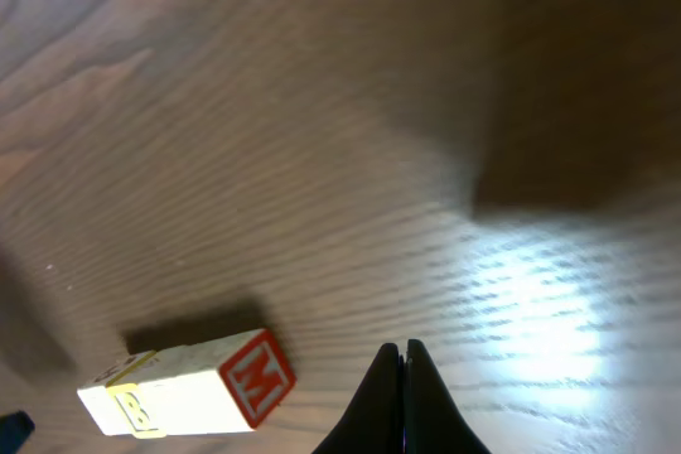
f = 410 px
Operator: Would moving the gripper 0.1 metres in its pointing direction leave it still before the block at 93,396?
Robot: nope
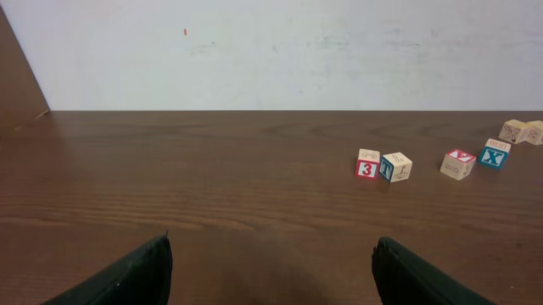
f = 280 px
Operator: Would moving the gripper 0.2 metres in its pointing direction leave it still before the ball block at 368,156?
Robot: yep
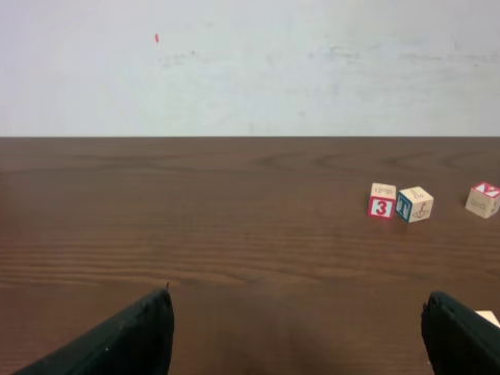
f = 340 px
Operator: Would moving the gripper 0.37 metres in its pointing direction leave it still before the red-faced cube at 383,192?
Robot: nope
